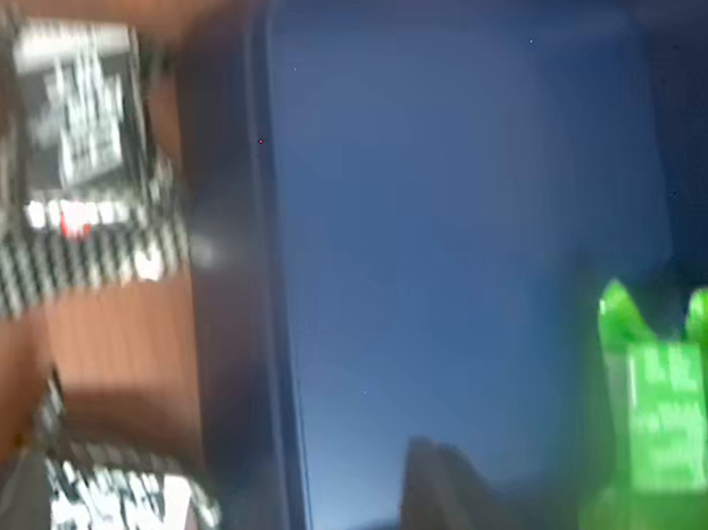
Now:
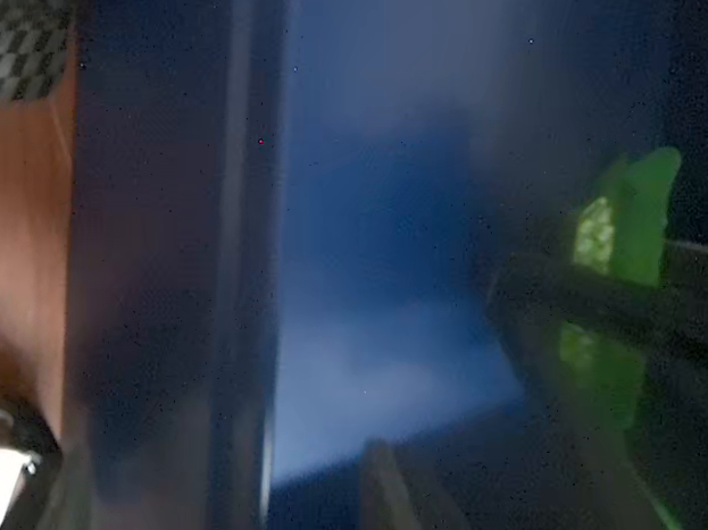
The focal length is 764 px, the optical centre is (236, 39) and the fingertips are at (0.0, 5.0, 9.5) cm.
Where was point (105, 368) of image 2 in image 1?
[220, 436]
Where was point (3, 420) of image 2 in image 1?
[174, 466]
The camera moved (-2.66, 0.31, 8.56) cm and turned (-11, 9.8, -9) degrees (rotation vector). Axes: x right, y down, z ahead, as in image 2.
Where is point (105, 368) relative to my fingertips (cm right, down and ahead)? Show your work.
Match in image 1: (220, 436)
Lens distortion: small, but non-square pixels can throw off triangulation
Depth by eye ≈ 12.0 cm
Right of the camera ≈ -2.1 cm
Down from the camera ≈ 4.8 cm
From the fingertips = (right, down, depth) - fingertips = (-2.1, 4.8, 12.0) - (0.0, 5.0, 9.5) = (-2.1, -0.2, 2.5) cm
If I closed now, would that point be between the fingertips? no
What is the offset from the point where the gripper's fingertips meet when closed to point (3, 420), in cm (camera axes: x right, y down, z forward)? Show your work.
Match in image 1: (174, 466)
Lens distortion: small, but non-square pixels can throw off triangulation
Depth by eye ≈ 11.8 cm
Right of the camera ≈ -3.6 cm
Down from the camera ≈ 5.5 cm
From the fingertips = (right, down, depth) - fingertips = (-3.6, 5.5, 11.8) - (0.0, 5.0, 9.5) = (-3.6, 0.5, 2.3) cm
If I closed now, would that point be between the fingertips? no
